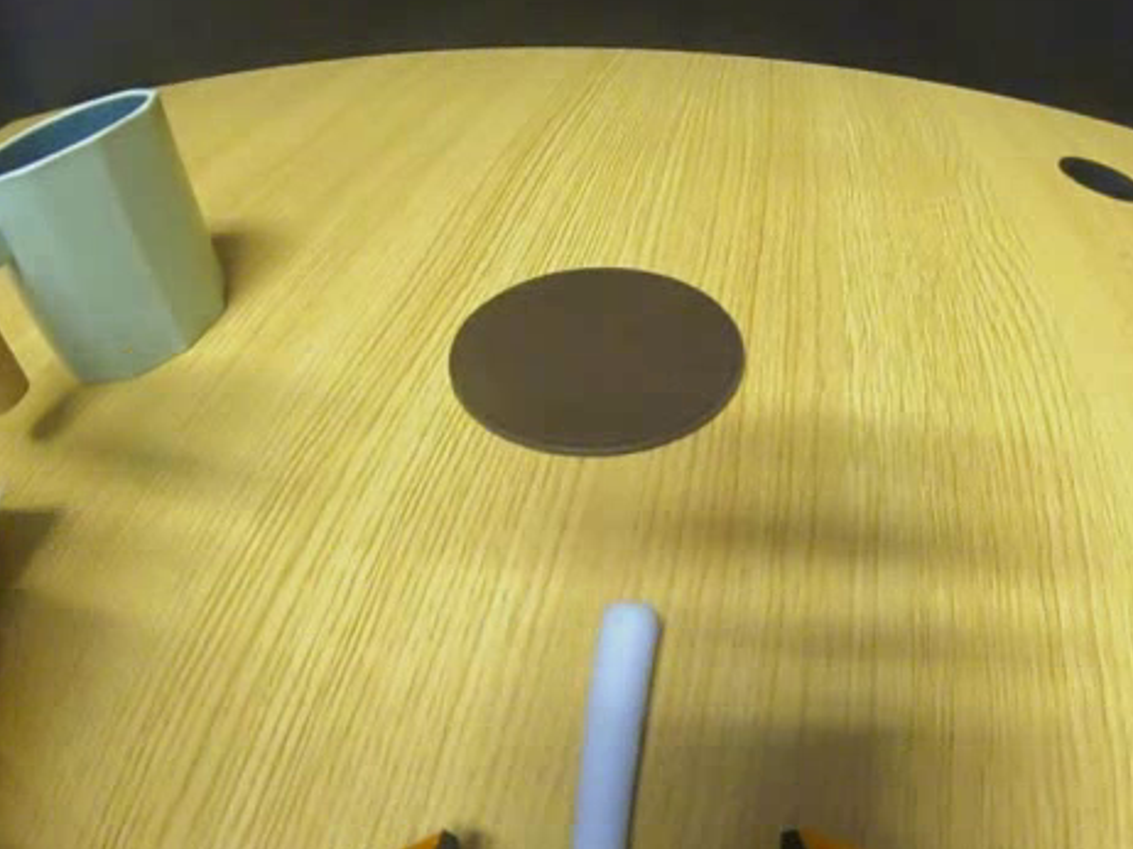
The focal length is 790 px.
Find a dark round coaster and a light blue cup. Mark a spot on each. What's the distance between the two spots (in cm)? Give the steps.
Dark round coaster: at (597, 361), depth ≈ 23.5 cm
Light blue cup: at (111, 244), depth ≈ 19.7 cm
Gap in the image plane ≈ 15.9 cm
Depth gap = 23.5 − 19.7 = 3.8 cm
Straight-line distance = √(gap in the image plane² + depth gap²) = √(15.9² + 3.8²) = 16.3 cm
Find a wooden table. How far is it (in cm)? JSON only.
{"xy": [996, 587], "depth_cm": 18.1}
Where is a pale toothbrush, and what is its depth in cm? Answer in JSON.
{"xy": [597, 808], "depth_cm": 14.7}
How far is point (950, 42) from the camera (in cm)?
39.3
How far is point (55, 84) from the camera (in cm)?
50.4
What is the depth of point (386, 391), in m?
0.230
